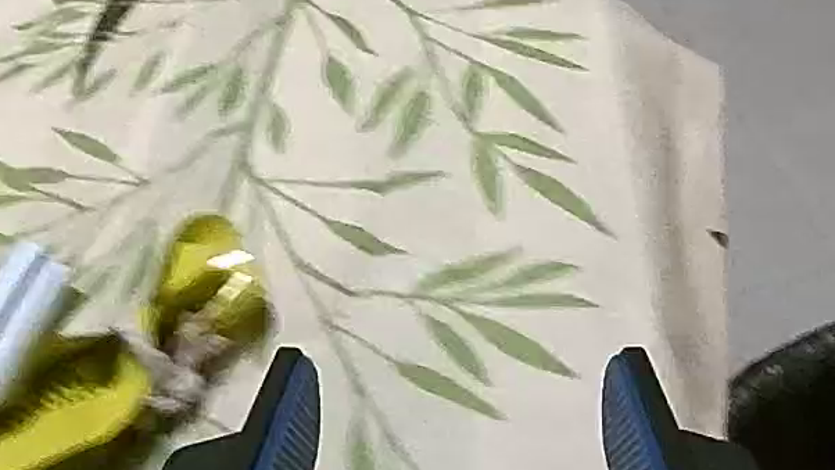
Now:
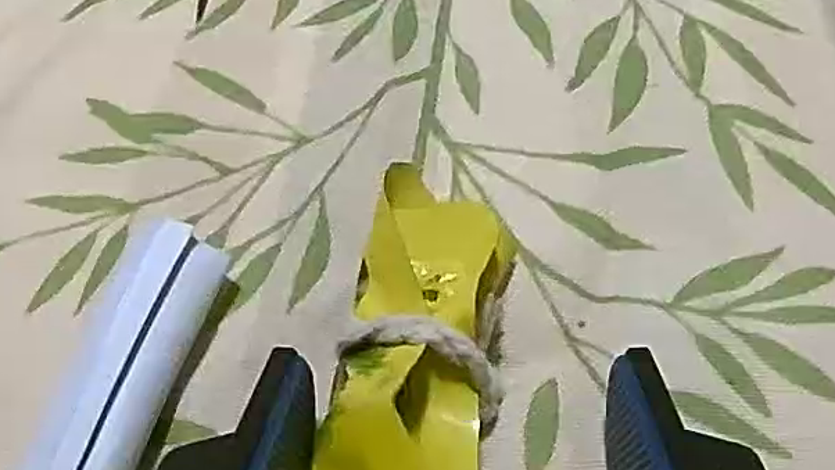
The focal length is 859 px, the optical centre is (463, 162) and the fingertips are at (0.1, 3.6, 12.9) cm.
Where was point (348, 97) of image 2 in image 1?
[182, 148]
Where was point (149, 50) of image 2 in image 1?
[34, 119]
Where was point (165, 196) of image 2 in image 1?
[36, 230]
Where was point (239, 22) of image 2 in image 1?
[106, 94]
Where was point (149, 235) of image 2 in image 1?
[13, 256]
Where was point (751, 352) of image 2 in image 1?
[477, 333]
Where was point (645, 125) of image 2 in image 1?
[418, 155]
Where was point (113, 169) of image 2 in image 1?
out of view
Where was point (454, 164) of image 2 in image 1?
[254, 195]
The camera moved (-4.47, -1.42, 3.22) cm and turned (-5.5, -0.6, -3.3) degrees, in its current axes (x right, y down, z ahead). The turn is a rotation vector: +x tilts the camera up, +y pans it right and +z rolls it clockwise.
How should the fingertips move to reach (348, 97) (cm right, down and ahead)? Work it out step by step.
Same point in image 1: (182, 148)
Lens distortion: too large to triangulate
Estimated depth ≈ 17.6 cm
Right of the camera = (x - centre x) * depth / focal length = (348 - 463) * 17.6 / 859 = -2.4 cm
Down from the camera = (y - centre y) * depth / focal length = (97 - 162) * 17.6 / 859 = -1.3 cm
From the fingertips = (right, down, depth) - fingertips = (-2.4, -1.3, 17.6) - (0.1, 3.6, 12.9) = (-2.5, -4.9, 4.7) cm
Is that point where the fingertips would close? no
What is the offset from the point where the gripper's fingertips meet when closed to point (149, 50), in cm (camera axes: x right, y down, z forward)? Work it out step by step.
Same point in image 1: (34, 119)
Lens distortion: too large to triangulate
Estimated depth ≈ 18.5 cm
Right of the camera ≈ -7.1 cm
Down from the camera ≈ -2.5 cm
From the fingertips = (right, down, depth) - fingertips = (-7.1, -2.5, 18.5) - (0.1, 3.6, 12.9) = (-7.2, -6.1, 5.6) cm
Is that point where the fingertips would close? no
